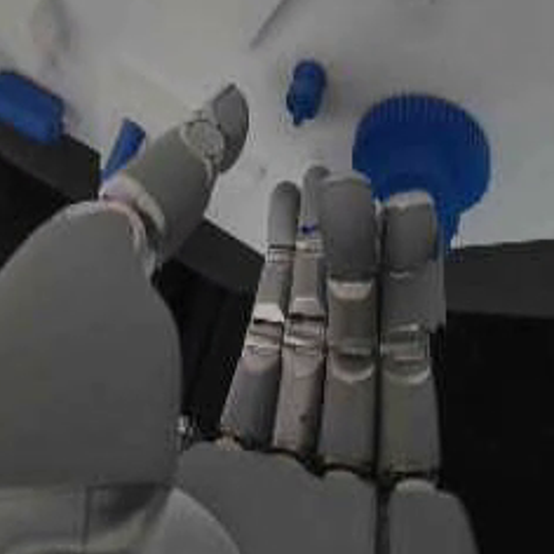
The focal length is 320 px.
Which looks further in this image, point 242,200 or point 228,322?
point 228,322

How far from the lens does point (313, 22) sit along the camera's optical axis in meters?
0.104

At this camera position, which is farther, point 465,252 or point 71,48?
point 465,252

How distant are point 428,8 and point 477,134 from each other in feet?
0.162

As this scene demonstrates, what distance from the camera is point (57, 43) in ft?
0.463

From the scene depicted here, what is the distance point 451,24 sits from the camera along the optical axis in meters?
0.085

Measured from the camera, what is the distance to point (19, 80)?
180mm

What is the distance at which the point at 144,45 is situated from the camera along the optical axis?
134 millimetres

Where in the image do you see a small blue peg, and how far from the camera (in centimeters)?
[308,88], 11.8 centimeters

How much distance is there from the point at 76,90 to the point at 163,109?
0.271 feet

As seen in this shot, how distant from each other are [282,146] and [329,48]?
0.231 ft

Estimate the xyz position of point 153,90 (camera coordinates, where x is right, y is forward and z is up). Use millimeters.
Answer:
(-68, 162, 86)

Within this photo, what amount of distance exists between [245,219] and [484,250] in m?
0.197

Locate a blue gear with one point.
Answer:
(414, 153)

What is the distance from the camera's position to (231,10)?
0.103m

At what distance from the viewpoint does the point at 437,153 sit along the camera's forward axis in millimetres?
119

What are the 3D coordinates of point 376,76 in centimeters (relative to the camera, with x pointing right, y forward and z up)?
(4.2, 11.6, 6.2)

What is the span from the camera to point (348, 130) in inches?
5.90
